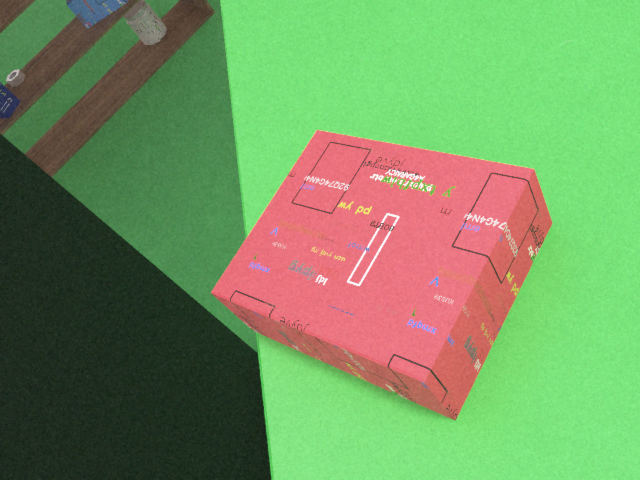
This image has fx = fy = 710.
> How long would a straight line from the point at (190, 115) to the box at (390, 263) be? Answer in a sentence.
Measured in 3D, the distance from the point at (190, 115) to the box at (390, 263) is 1.528 meters.
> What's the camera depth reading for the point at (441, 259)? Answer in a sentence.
The point at (441, 259) has a depth from the camera of 0.224 meters.
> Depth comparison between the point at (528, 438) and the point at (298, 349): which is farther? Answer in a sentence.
Seen from the camera, of the point at (528, 438) and the point at (298, 349) the further one is the point at (298, 349).
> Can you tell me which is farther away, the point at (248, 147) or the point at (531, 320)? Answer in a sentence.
Ranking the point at (248, 147) and the point at (531, 320) by depth, the farther comes out as the point at (248, 147).
